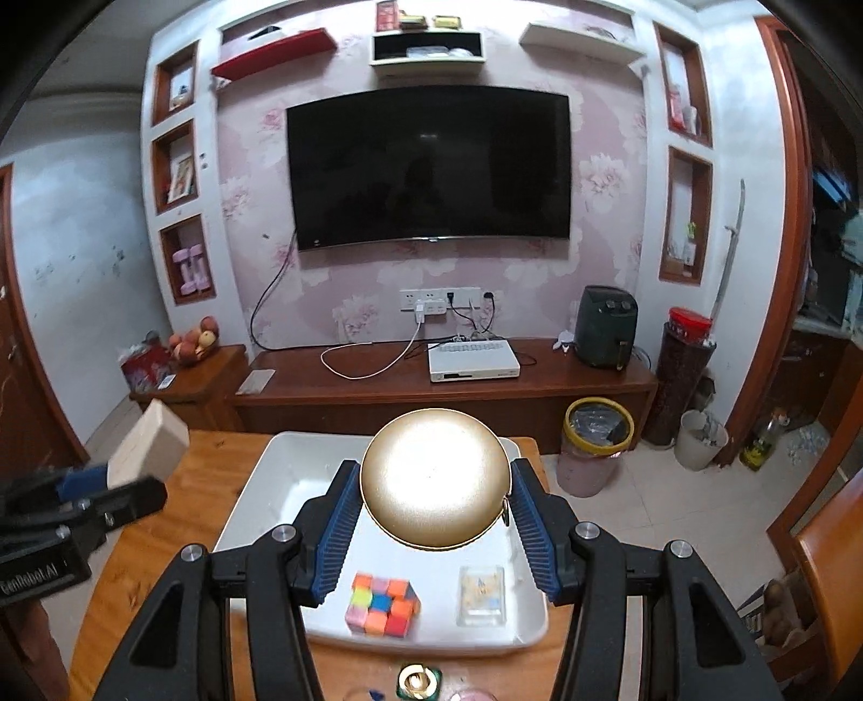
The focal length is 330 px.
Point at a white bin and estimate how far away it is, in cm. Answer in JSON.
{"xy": [243, 502], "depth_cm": 29.6}
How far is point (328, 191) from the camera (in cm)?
99.4
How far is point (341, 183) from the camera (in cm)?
98.1
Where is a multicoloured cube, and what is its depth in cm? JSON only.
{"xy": [383, 604], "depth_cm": 23.5}
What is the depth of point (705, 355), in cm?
93.5
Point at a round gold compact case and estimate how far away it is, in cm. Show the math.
Location: (435, 478)
Edges: (365, 452), (503, 505)
Size in the image = sqrt((503 - 365)^2 + (505 - 452)^2) = 148 px
True size: about 4.8 cm
Depth = focal length * true size / size in the image = 330 * 4.8 / 148 = 10.7 cm
